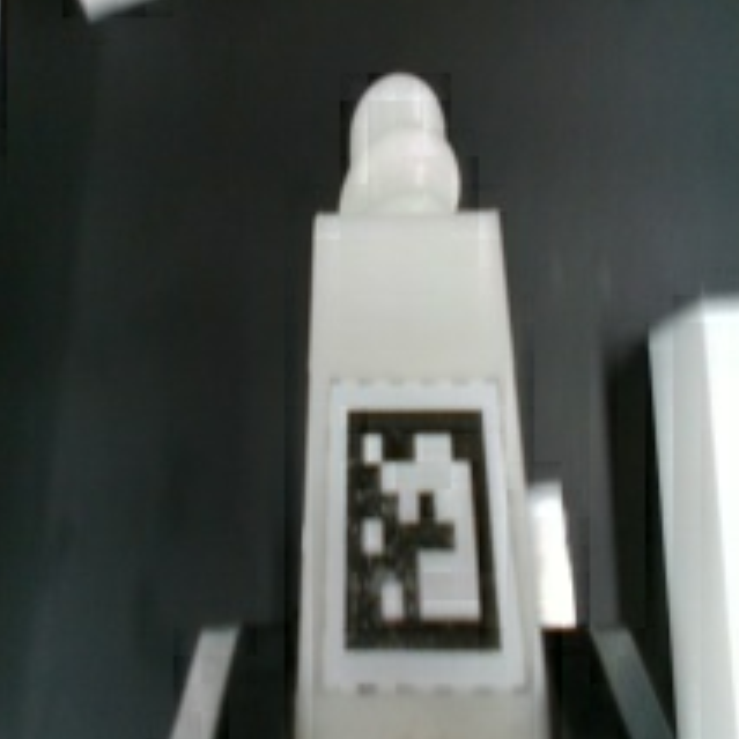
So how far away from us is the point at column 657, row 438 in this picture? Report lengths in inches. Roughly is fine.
Approximately 8 in.
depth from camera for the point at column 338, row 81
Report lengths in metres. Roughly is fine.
Approximately 0.20 m.
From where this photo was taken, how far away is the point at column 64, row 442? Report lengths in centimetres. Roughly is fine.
Approximately 18 cm.
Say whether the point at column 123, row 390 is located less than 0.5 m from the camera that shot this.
Yep.
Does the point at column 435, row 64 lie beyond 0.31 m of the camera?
Nope.
